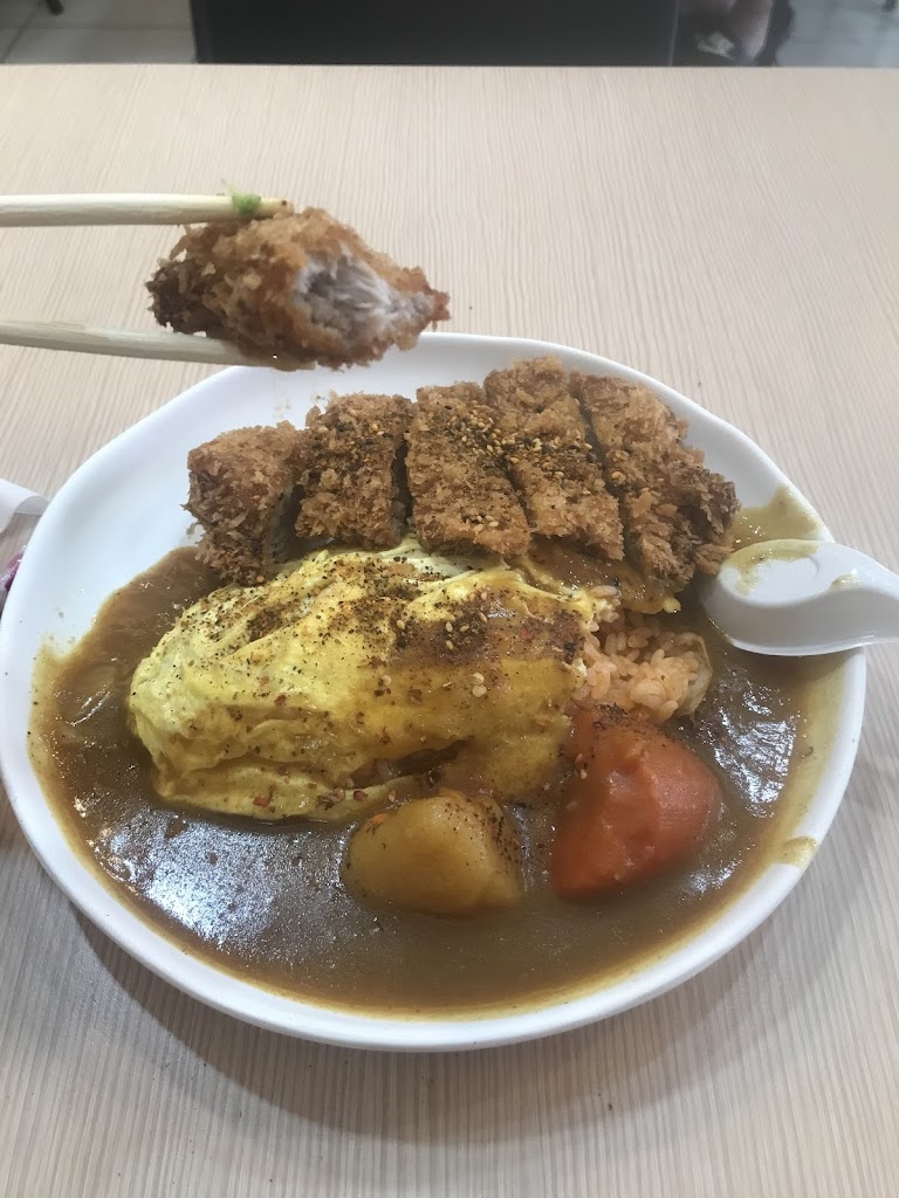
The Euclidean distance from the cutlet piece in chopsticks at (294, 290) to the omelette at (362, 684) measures 4.4 in.
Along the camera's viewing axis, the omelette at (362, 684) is 13.2 in out.
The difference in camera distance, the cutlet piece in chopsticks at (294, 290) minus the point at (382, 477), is -3.5 in.
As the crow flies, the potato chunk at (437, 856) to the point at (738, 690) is 4.5 in.
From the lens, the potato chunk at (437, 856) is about 12.2 in away.
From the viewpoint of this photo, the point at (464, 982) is 12.0 in away.
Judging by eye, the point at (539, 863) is 12.9 in from the camera.
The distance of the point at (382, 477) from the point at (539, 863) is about 5.2 in.
